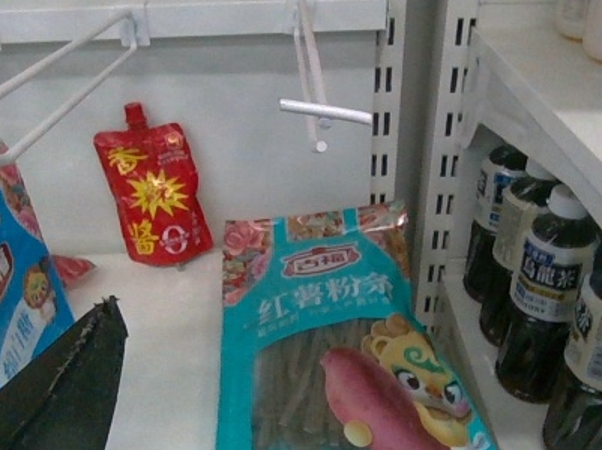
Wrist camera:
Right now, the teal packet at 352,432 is 0.344 m from the gripper tips.
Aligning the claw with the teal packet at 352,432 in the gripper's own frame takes 0.019 m right and 0.282 m down.
